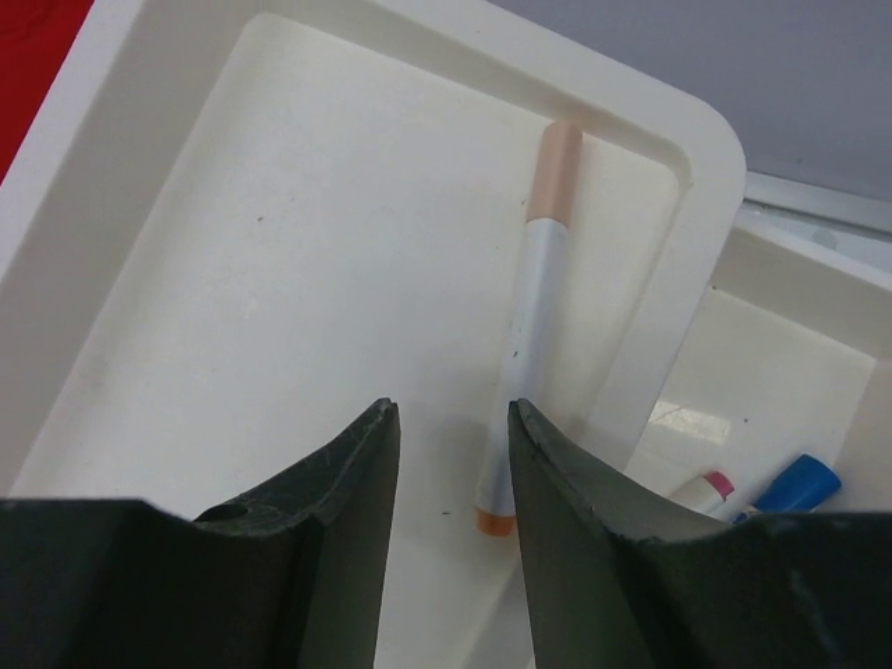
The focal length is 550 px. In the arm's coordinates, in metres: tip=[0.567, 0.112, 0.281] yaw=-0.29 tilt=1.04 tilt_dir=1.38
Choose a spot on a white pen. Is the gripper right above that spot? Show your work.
White pen: at (540, 275)
Spot straight below the gripper: (462, 411)
Error right in the picture ≈ 0.024 m
Error up in the picture ≈ 0.041 m
Picture right, in the arm's axes = (cos(yaw), sin(yaw)) = (cos(-0.29), sin(-0.29)) = (0.958, -0.286)
Picture up, in the arm's axes = (-sin(yaw), cos(yaw)) = (0.286, 0.958)
Move = error right × picture right + error up × picture up = 0.024 × (0.958, -0.286) + 0.041 × (0.286, 0.958) = (0.035, 0.032) m
Goal = tip + move = (0.567, 0.112) + (0.035, 0.032) = (0.602, 0.144) m
Distance to move = √(0.035² + 0.032²) = 0.047 m
Lined up (within 0.02 m)? 0.047 ≥ 0.02, so no
